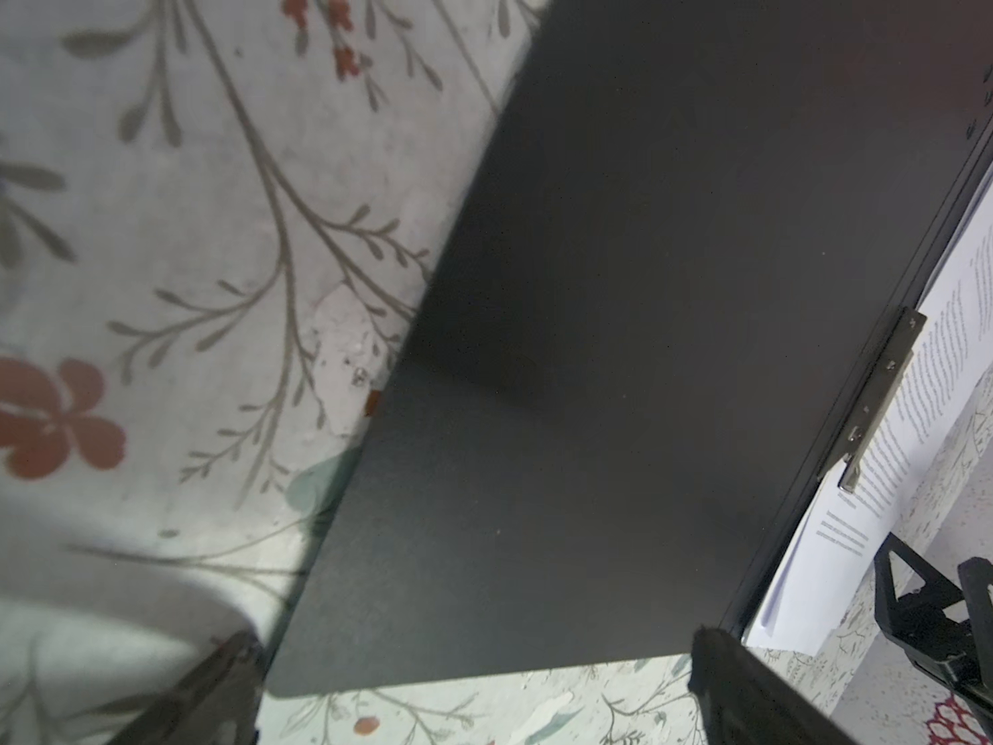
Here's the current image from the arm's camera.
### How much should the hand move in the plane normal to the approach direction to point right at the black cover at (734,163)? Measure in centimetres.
You'd move 7.1 centimetres right and 8.7 centimetres up.

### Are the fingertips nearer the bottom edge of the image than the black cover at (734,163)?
Yes.

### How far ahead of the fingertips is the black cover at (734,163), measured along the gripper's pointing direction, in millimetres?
Around 76 millimetres forward.

